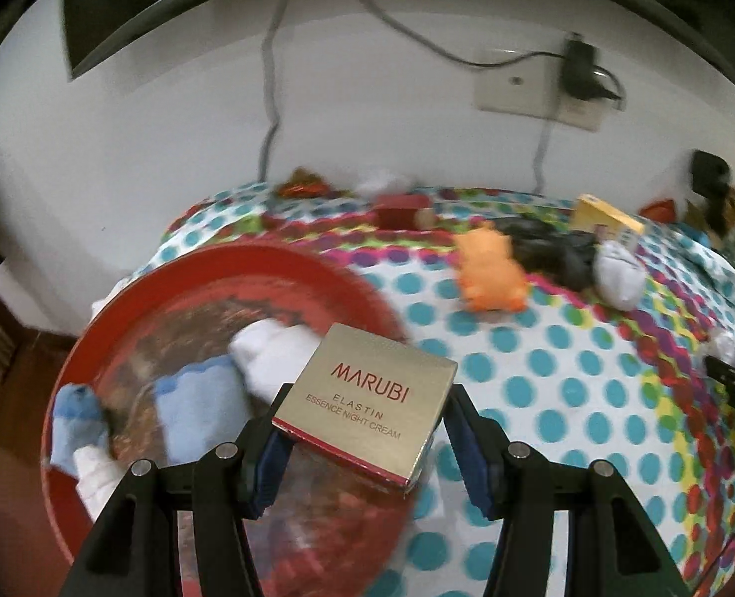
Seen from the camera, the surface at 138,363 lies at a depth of 225 millimetres.
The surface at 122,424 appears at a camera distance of 181 millimetres.
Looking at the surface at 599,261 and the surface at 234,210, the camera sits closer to the surface at 599,261.
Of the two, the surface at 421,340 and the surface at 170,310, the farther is the surface at 170,310.
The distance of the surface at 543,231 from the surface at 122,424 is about 413 millimetres.
